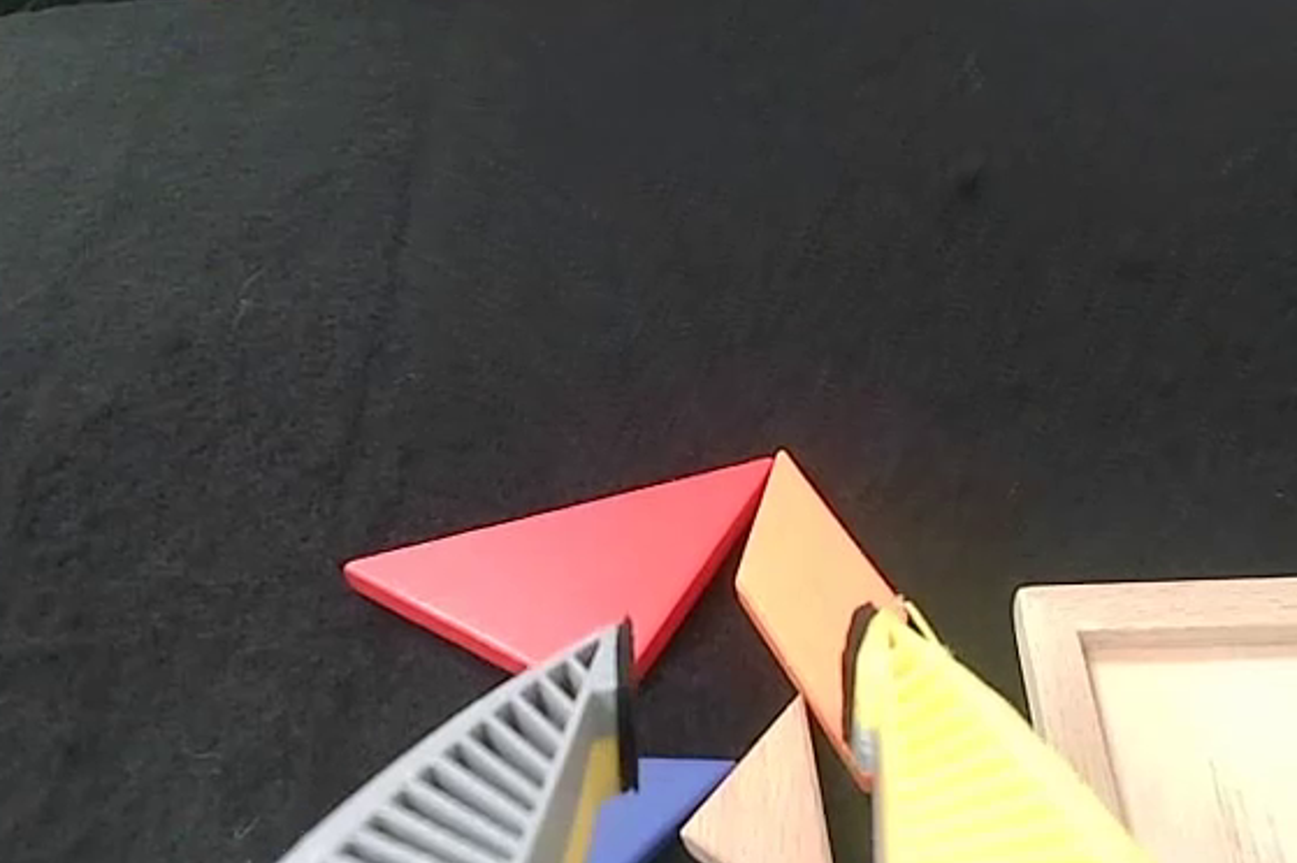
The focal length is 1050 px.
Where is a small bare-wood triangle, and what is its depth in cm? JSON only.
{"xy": [776, 831], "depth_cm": 17.9}
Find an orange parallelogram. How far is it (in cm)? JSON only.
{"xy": [810, 571], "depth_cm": 20.6}
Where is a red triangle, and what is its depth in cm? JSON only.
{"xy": [562, 571], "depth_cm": 20.9}
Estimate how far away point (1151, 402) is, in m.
0.235
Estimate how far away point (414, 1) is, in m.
0.381
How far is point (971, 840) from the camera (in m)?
0.095
